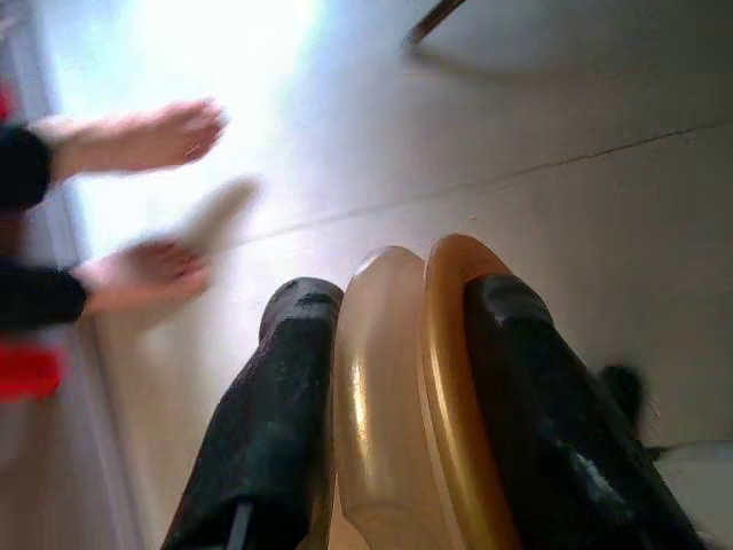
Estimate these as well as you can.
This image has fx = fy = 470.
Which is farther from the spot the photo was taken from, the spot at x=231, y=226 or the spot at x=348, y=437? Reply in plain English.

As for the spot at x=231, y=226 and the spot at x=348, y=437, the farther away is the spot at x=231, y=226.

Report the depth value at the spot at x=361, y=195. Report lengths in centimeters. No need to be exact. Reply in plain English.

The spot at x=361, y=195 lies at roughly 65 centimetres from the camera.

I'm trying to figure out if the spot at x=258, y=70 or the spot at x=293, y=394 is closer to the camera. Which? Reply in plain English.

Looking at the spot at x=258, y=70 and the spot at x=293, y=394, what sits nearer the lens is the spot at x=293, y=394.

